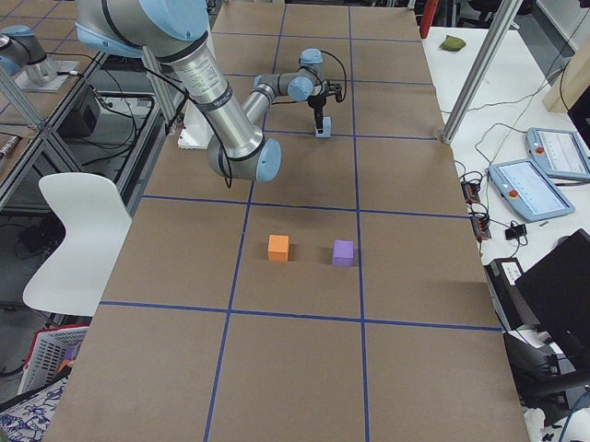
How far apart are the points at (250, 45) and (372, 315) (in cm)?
157.2
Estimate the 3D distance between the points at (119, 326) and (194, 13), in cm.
85.0
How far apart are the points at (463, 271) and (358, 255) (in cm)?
33.5
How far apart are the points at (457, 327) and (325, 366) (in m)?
0.40
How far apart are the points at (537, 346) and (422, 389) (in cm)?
44.0
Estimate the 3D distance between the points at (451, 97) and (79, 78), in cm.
192.4
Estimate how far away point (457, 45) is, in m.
2.04
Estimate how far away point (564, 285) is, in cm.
84.4
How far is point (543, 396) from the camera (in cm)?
95.9
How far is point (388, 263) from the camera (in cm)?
110.9
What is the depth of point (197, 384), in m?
0.91
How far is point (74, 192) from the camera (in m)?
1.46
